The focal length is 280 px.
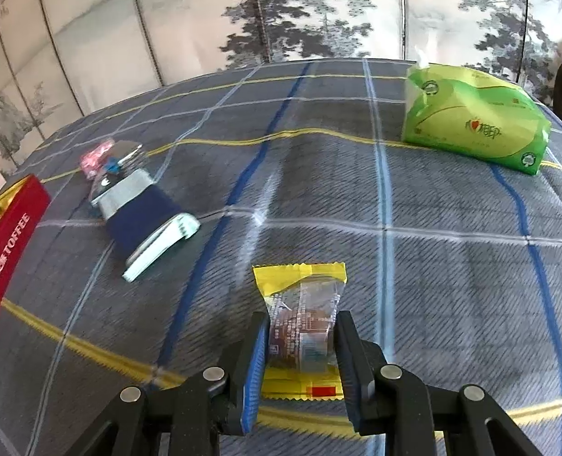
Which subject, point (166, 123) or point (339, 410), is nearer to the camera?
point (339, 410)

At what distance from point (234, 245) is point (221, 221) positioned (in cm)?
2.6

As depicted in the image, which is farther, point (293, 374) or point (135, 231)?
point (135, 231)

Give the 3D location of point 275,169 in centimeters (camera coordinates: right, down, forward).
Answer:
(-0.4, -4.6, 21.6)

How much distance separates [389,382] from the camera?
6.8cm

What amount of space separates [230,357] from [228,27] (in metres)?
1.075

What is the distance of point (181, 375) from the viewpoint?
0.117 m

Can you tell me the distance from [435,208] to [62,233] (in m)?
0.337

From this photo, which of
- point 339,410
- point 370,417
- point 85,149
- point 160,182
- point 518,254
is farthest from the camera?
point 85,149

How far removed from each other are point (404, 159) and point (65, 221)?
0.341 metres

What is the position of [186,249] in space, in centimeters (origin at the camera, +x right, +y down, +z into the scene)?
(-6.1, 1.3, 17.5)

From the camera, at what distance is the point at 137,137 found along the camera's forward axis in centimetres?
35.1

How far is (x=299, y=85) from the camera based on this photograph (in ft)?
1.208

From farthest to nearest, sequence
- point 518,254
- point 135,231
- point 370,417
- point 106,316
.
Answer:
point 135,231, point 106,316, point 518,254, point 370,417

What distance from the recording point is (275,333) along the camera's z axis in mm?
105

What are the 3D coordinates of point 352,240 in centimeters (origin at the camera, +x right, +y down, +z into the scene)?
(4.1, 0.7, 15.6)

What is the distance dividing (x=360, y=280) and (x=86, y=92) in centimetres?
149.8

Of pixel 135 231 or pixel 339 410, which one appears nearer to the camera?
pixel 339 410

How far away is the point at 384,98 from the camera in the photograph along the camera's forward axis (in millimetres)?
304

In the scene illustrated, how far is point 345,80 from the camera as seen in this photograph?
364mm

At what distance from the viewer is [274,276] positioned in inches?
4.66

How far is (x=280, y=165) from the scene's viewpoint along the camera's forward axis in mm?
219

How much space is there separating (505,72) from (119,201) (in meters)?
1.257
